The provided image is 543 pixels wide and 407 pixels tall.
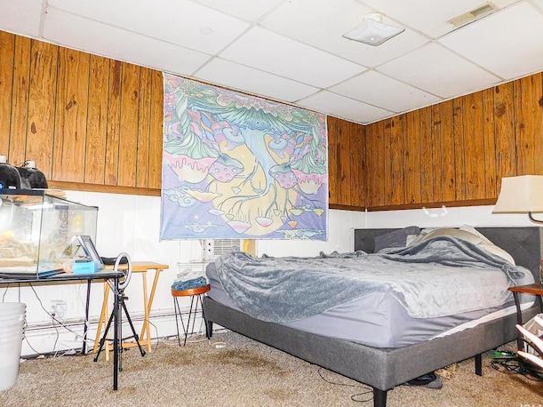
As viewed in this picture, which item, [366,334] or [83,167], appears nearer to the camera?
[366,334]

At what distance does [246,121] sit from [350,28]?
1.49m

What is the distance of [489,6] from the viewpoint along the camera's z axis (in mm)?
2534

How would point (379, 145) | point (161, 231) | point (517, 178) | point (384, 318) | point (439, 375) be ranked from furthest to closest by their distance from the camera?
point (379, 145) > point (161, 231) > point (517, 178) > point (439, 375) > point (384, 318)

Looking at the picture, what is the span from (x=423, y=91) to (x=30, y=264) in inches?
148

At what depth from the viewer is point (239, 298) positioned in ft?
9.06

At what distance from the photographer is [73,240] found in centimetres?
263

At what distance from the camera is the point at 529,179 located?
282 centimetres

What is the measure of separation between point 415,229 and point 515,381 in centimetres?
202

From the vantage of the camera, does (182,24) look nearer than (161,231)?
Yes

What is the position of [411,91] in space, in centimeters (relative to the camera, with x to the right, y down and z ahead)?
(146, -117, 400)

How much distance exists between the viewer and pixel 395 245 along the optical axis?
419 centimetres

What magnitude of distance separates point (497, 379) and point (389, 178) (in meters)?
2.80

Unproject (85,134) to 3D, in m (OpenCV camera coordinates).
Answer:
(-1.55, -0.57, 3.19)

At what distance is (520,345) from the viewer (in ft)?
8.48

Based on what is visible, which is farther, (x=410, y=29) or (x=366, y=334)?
(x=410, y=29)

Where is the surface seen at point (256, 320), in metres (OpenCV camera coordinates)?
(-0.10, 0.81, 2.63)

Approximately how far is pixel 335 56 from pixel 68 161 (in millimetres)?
2380

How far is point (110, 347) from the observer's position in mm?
2965

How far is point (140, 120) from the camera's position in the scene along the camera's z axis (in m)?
3.45

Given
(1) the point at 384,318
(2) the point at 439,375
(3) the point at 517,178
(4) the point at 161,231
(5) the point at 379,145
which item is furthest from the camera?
(5) the point at 379,145

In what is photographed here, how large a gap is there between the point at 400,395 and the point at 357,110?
3315 millimetres

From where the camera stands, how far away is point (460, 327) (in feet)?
7.34
